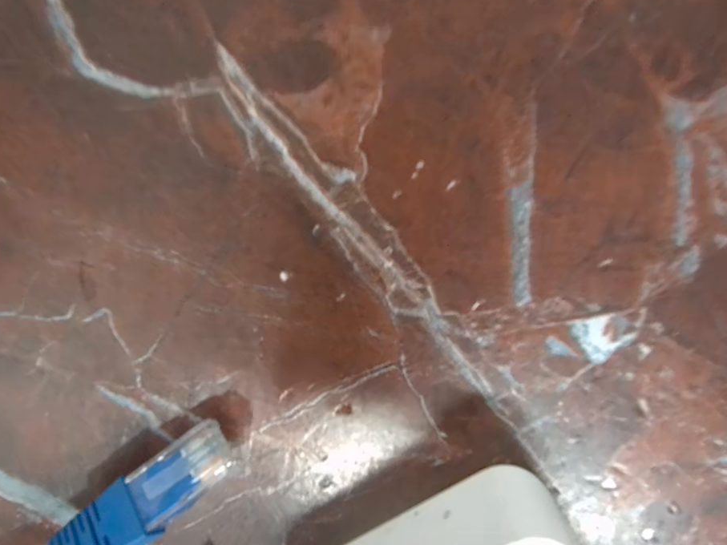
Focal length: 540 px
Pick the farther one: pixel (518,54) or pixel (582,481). Pixel (582,481)
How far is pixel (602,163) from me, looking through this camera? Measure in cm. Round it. About 11cm
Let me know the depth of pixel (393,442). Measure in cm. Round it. About 12cm
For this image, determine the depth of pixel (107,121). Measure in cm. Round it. About 10cm
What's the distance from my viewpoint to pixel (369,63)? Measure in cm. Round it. About 10cm
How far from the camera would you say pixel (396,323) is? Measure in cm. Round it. About 11cm
